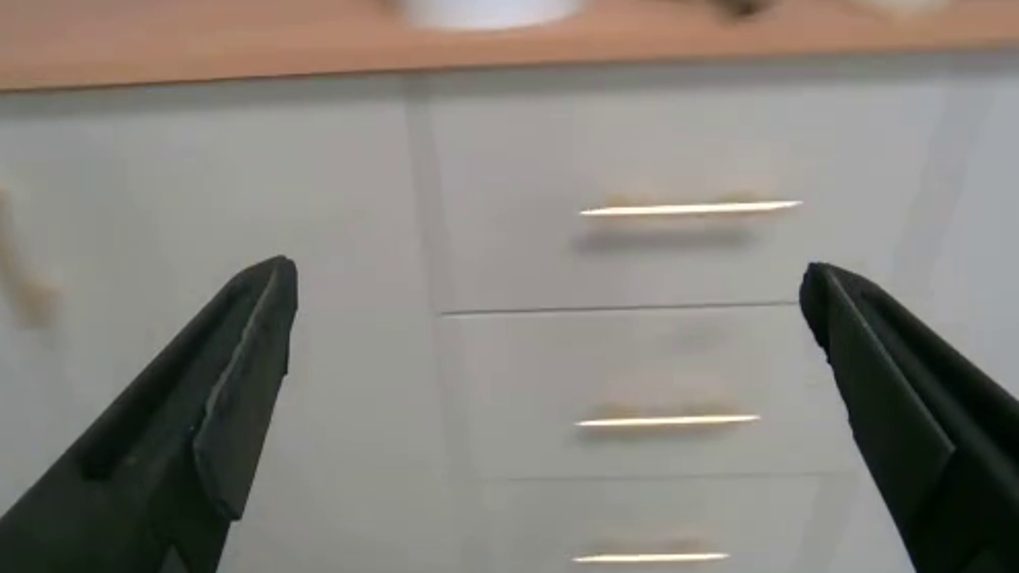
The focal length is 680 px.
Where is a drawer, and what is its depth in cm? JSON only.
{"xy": [563, 142], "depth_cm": 51.5}
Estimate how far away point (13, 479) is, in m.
0.742
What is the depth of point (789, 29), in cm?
47.0
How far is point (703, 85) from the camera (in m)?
0.488
